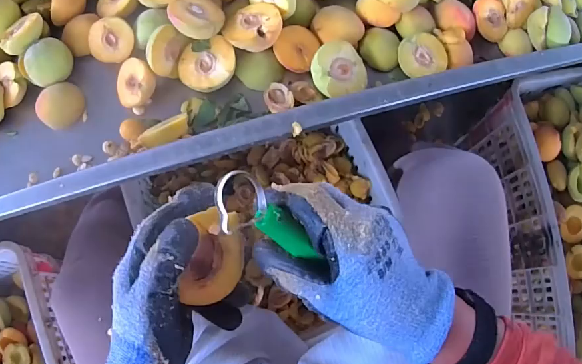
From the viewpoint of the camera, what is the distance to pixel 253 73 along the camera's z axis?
0.443 m

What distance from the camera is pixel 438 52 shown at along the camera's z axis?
456 millimetres

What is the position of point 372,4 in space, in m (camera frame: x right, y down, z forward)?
(0.109, -0.209, 0.458)

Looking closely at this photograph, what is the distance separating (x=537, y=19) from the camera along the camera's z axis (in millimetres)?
462

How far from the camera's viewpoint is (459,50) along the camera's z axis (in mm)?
459

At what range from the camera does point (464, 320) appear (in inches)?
9.54

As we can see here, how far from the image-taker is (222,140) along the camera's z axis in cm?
38.7

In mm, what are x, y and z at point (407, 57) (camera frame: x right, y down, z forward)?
(143, -141, 452)

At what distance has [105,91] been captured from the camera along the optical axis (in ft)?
1.480

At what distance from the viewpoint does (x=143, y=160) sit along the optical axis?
1.224ft

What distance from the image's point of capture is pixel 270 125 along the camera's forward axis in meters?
0.394

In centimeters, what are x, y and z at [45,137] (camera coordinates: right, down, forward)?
(-29.5, -5.8, 43.3)
